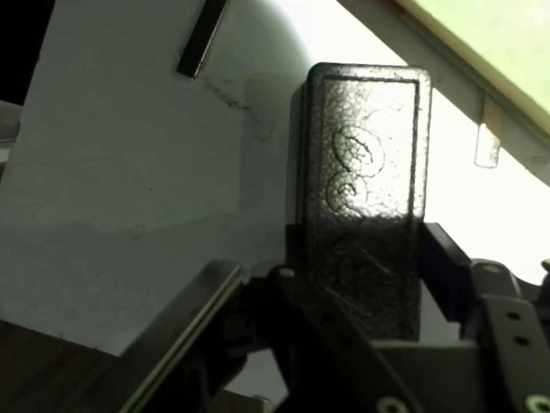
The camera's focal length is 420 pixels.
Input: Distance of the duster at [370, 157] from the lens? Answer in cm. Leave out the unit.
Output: 16.6
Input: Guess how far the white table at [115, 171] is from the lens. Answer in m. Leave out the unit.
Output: 0.203
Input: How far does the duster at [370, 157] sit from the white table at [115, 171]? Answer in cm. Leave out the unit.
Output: 12.0
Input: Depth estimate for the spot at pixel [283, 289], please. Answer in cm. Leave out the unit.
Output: 11.3
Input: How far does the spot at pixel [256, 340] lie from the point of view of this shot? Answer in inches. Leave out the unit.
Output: 4.7
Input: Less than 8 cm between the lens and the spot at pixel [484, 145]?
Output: No.
